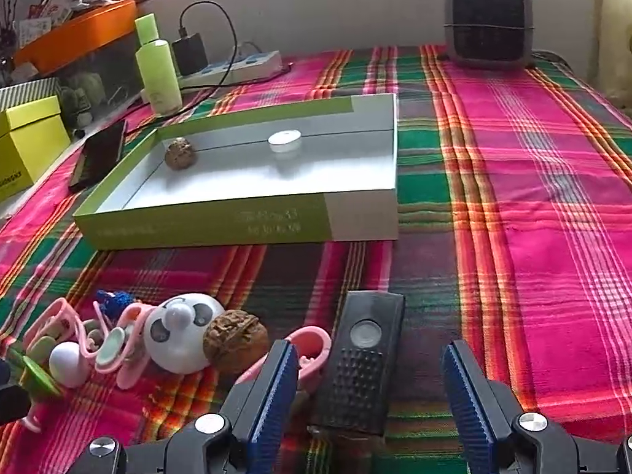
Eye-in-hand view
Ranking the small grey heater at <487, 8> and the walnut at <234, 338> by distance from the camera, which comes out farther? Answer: the small grey heater
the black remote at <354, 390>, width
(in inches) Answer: 1.0 in
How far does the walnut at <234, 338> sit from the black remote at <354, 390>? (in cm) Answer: 5.9 cm
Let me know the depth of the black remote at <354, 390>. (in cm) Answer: 13.1 cm
